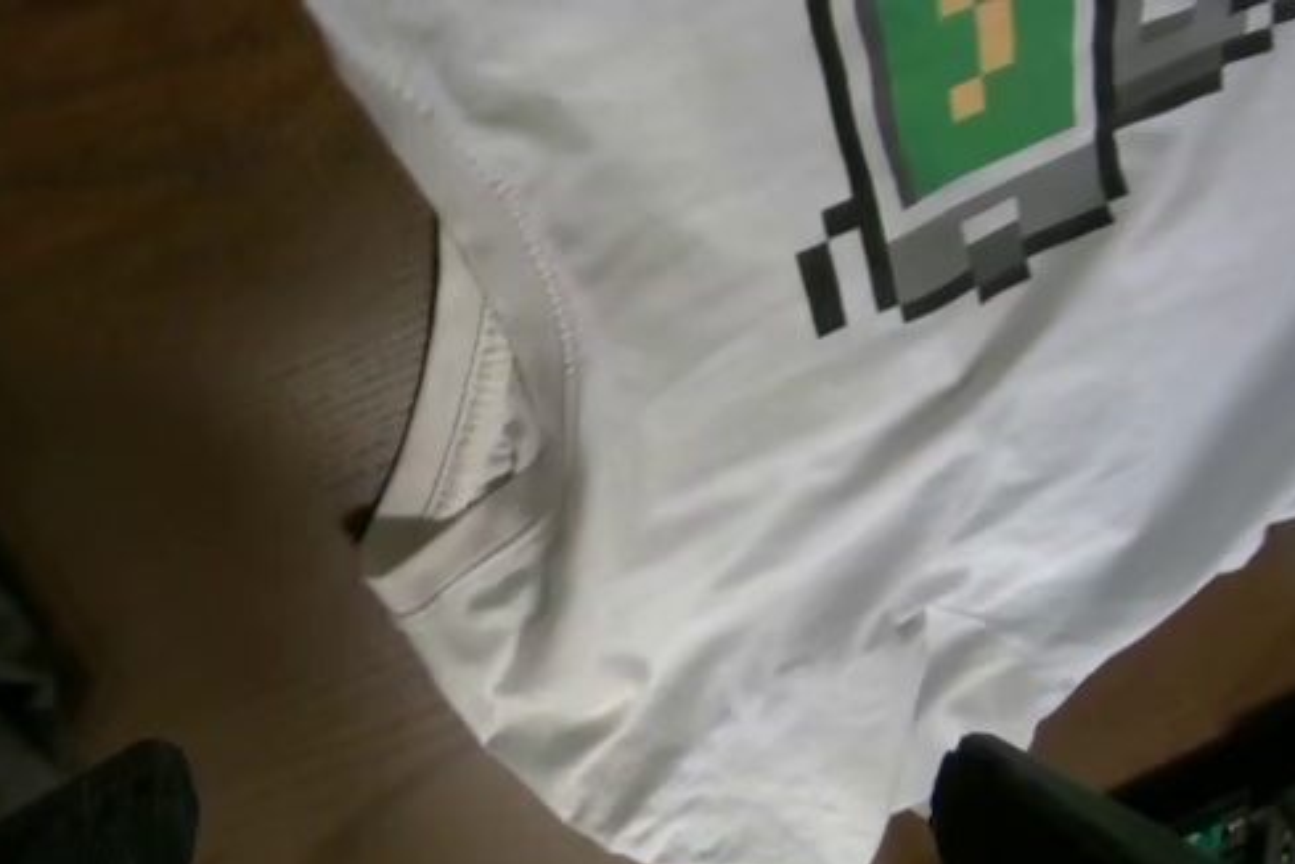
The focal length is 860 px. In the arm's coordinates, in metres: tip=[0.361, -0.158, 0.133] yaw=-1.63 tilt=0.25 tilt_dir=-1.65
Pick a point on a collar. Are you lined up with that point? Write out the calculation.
Collar: pixel (483, 422)
Spot straight below the gripper: (425, 369)
Gap right in the picture ≈ 0.014 m
Gap up in the picture ≈ -0.016 m
Picture right, in the arm's axes = (cos(yaw), sin(yaw)) = (cos(-1.63), sin(-1.63)) = (-0.059, -0.998)
Picture up, in the arm's axes = (-sin(yaw), cos(yaw)) = (0.998, -0.059)
Move = gap right × picture right + gap up × picture up = 0.014 × (-0.059, -0.998) + (-0.016) × (0.998, -0.059) = (-0.017, -0.013) m
Goal = tip + move = (0.361, -0.158) + (-0.017, -0.013) = (0.344, -0.171) m
Distance to move = √((-0.017)² + (-0.013)²) = 0.021 m
Lined up (within 0.02 m)? 0.021 ≥ 0.02, so no
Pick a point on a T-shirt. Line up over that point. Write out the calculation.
T-shirt: pixel (777, 531)
Spot straight below the gripper: (425, 369)
Gap right in the picture ≈ 0.106 m
Gap up in the picture ≈ -0.063 m
Picture right, in the arm's axes = (cos(yaw), sin(yaw)) = (cos(-1.63), sin(-1.63)) = (-0.059, -0.998)
Picture up, in the arm's axes = (-sin(yaw), cos(yaw)) = (0.998, -0.059)
Move = gap right × picture right + gap up × picture up = 0.106 × (-0.059, -0.998) + (-0.063) × (0.998, -0.059) = (-0.069, -0.102) m
Goal = tip + move = (0.361, -0.158) + (-0.069, -0.102) = (0.292, -0.260) m
Distance to move = √((-0.069)² + (-0.102)²) = 0.123 m
Already lined up (within 0.02 m)? 0.123 ≥ 0.02, so no
